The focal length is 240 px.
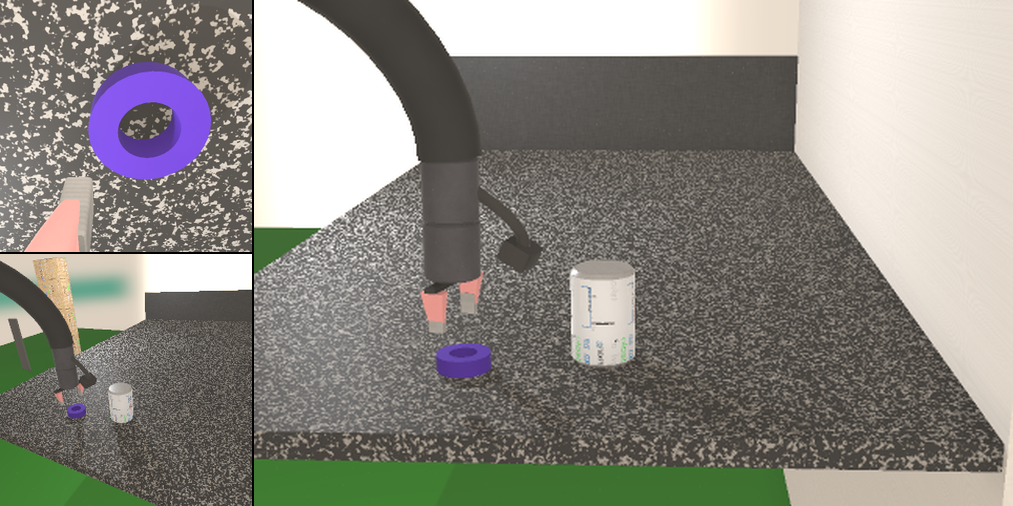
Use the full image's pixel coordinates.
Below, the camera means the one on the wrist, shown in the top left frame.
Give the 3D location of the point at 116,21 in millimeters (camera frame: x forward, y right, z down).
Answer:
(113, -5, -50)

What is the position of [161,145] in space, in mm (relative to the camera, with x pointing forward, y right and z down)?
(134, 20, 11)

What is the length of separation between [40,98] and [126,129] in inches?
2.05

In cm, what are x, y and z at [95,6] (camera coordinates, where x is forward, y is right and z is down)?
(10.9, -1.4, -5.5)

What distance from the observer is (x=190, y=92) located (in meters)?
0.11

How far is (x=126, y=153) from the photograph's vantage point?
125mm

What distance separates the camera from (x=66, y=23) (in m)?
0.11

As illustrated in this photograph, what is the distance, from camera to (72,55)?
0.12m

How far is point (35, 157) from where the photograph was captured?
14.5cm

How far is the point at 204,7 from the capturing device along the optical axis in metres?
0.11

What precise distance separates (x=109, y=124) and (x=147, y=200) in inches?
3.07

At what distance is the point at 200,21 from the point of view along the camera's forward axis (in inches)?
4.57

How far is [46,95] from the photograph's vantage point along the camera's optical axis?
0.13 meters

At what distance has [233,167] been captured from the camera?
159 mm
